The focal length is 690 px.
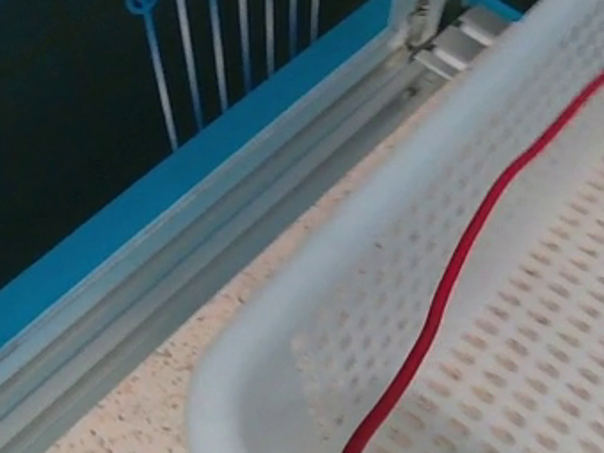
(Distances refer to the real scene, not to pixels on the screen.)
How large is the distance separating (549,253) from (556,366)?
0.190ft

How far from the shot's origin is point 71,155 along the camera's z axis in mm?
308

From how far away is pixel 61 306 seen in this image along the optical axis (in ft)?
1.042

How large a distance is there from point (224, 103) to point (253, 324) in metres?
0.211

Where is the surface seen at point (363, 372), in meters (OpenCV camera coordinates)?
(0.024, 0.056, 0.263)

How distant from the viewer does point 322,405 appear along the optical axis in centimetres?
24.3

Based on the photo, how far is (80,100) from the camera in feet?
0.963

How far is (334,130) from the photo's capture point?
0.409m

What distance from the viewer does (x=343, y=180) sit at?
0.382m

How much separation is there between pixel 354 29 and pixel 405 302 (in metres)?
0.230

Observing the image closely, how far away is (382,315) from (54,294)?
159mm

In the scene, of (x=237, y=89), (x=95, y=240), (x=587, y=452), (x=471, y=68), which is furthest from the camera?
(x=237, y=89)

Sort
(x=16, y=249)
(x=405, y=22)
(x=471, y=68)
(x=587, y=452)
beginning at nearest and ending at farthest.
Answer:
(x=471, y=68) → (x=587, y=452) → (x=16, y=249) → (x=405, y=22)

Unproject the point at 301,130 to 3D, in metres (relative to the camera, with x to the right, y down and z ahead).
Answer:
(0.000, -0.055, 0.407)

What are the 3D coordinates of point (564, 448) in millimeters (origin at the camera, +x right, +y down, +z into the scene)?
(108, 91, 274)

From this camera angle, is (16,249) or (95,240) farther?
(95,240)

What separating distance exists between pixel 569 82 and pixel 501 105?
0.072 m

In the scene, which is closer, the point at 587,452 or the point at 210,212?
the point at 587,452

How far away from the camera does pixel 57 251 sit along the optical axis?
1.092 feet

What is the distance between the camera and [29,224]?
311 millimetres

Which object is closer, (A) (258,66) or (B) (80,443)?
(B) (80,443)

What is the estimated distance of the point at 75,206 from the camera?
33.0cm

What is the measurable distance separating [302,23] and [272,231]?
12.5 centimetres
